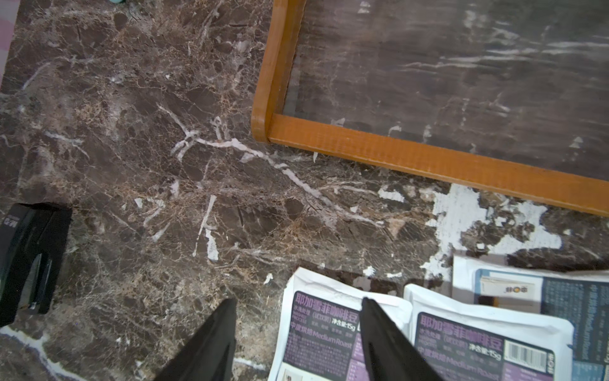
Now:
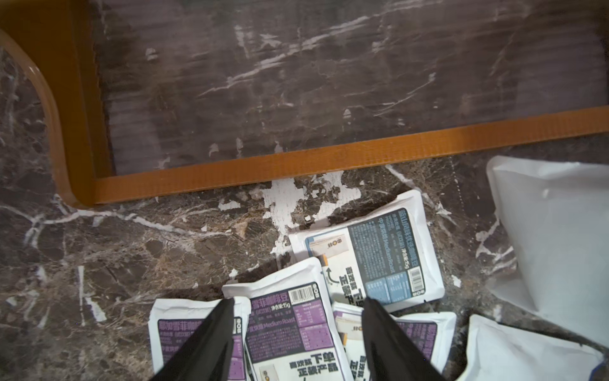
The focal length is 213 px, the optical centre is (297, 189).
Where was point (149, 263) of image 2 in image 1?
[282, 221]
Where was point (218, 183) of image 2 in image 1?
[410, 166]
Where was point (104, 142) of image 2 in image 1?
[286, 81]
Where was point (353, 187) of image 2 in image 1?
[553, 233]
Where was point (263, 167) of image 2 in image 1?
[470, 166]
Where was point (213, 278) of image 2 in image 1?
[344, 267]
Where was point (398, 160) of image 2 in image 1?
out of view
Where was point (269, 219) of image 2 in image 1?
[433, 229]
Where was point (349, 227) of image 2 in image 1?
[546, 279]
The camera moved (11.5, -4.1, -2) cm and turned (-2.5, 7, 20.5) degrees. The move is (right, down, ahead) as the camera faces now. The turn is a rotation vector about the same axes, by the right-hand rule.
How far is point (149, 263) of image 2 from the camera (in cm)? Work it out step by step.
Match in image 1: (282, 221)
Lens distortion: small
With the camera's turn undone = (282, 221) rotated by (2.5, -7, -20.5) degrees = (267, 220)
Parallax in x = 267 - 149 = 118 px
Pixels from centre = 267 - 297 = -30 px
Depth = (focal length · move right - pixels from centre · move ahead) / parallax = (213 · 11.5 - (-30) · (-2)) / 118 = (2449.5 - 60) / 118 = 2389.5 / 118 = 20.2 cm
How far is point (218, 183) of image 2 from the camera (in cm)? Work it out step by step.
Match in image 1: (410, 166)
Lens distortion: small
With the camera's turn undone = (410, 166) rotated by (2.5, -7, -20.5) degrees = (364, 126)
Parallax in x = 364 - 218 = 146 px
Pixels from centre = 364 - 297 = 67 px
Depth = (focal length · move right - pixels from centre · move ahead) / parallax = (213 · 11.5 - 67 · (-2)) / 146 = (2449.5 - (-134)) / 146 = 2583.5 / 146 = 17.7 cm
